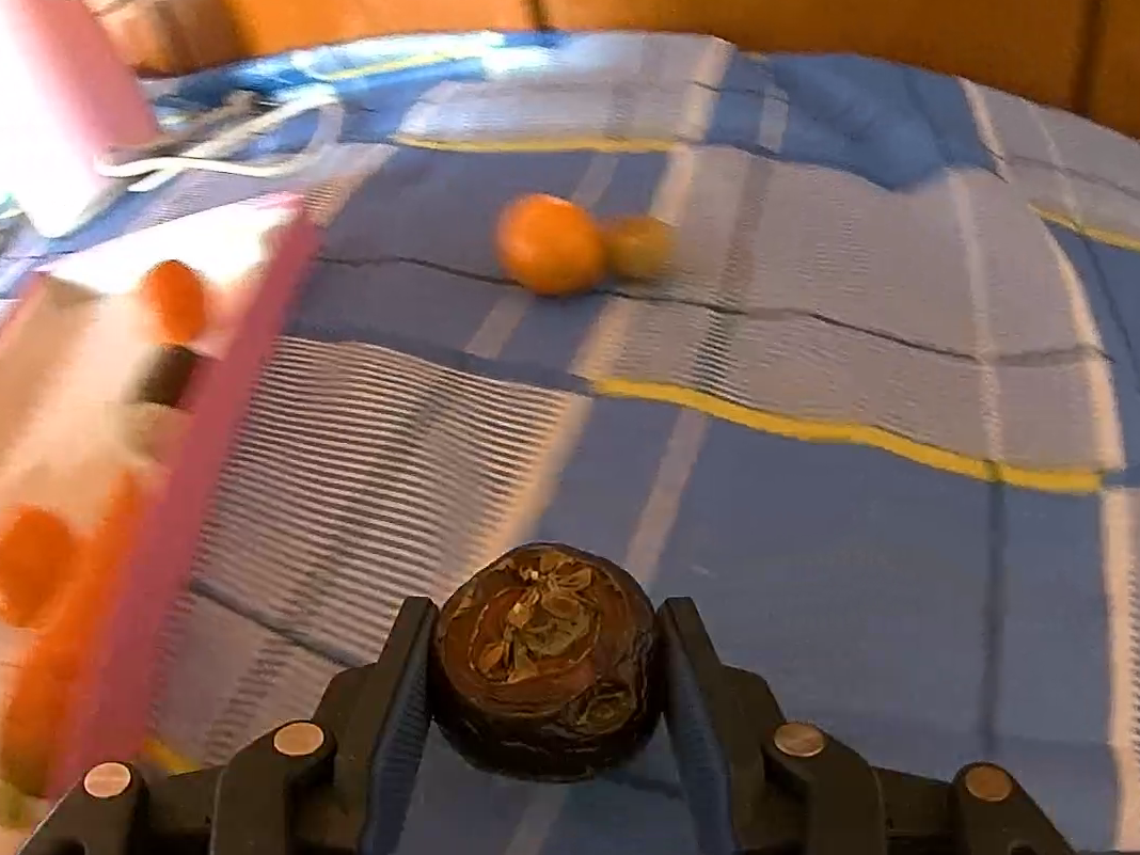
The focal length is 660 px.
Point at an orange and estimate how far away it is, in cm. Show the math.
Location: (551, 250)
Edges: (496, 244), (603, 244)
Size in pixels = 603 - 496 = 107 px
Physical size: about 3.9 cm
Distance = focal length * physical size / size in pixels = 660 * 3.9 / 107 = 24.1 cm
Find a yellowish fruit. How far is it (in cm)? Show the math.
Location: (640, 244)
Edges: (606, 247), (673, 247)
Size in pixels = 673 - 606 = 67 px
Physical size: about 2.4 cm
Distance = focal length * physical size / size in pixels = 660 * 2.4 / 67 = 23.6 cm
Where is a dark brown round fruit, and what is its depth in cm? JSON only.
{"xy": [545, 683], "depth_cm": 10.0}
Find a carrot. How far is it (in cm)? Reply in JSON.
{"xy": [47, 674], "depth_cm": 12.9}
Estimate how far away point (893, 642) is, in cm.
13.4
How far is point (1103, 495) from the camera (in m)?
0.140
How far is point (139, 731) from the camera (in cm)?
13.7
